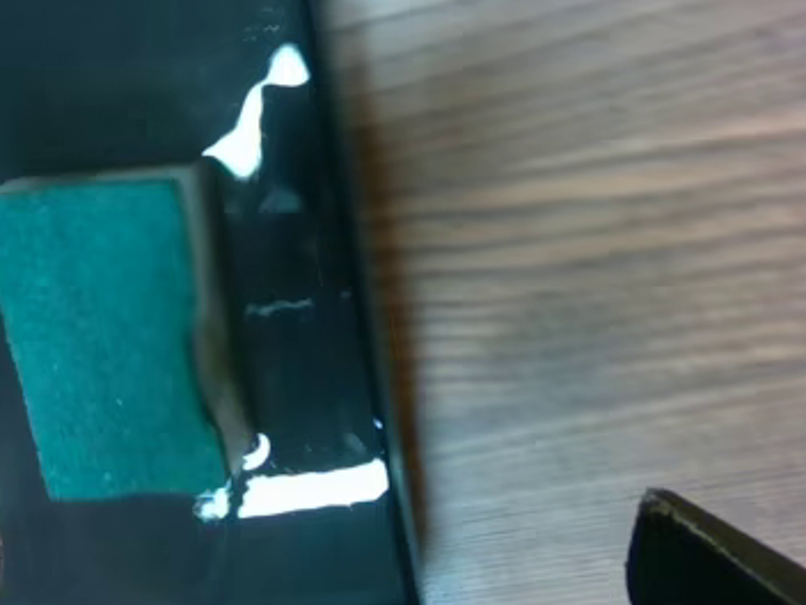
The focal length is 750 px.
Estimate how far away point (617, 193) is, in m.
0.202
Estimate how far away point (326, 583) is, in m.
0.253
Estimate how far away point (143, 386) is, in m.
0.202
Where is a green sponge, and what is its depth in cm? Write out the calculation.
Location: (95, 244)
Endpoints: (12, 353), (208, 319)
Span in the image = √((208 − 12)² + (353 − 319)²) = 199 px
True span ≈ 5.5 cm
Depth = focal length × true span ÷ span in the image = 750 × 5.5 ÷ 199 = 20.7 cm
